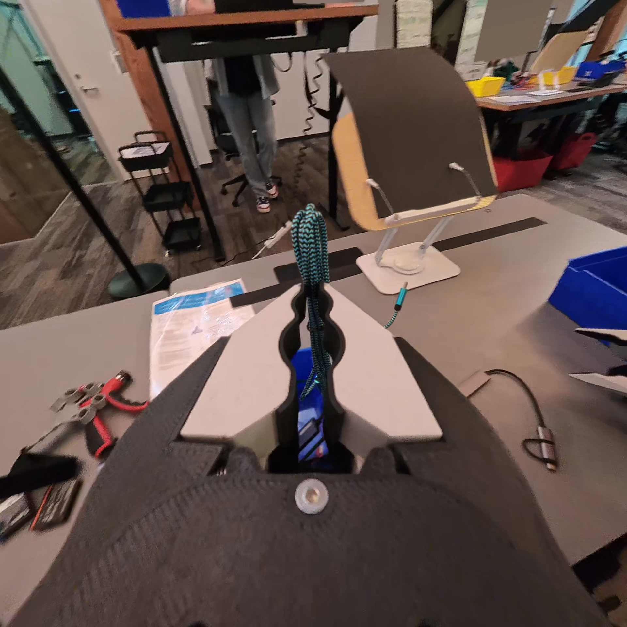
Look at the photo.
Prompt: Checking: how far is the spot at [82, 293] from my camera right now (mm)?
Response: 1814

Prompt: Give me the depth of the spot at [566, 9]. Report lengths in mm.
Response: 4254

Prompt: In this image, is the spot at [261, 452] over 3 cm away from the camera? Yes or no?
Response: yes

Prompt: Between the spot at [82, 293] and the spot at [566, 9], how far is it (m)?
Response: 7.809

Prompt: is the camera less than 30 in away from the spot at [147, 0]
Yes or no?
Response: no

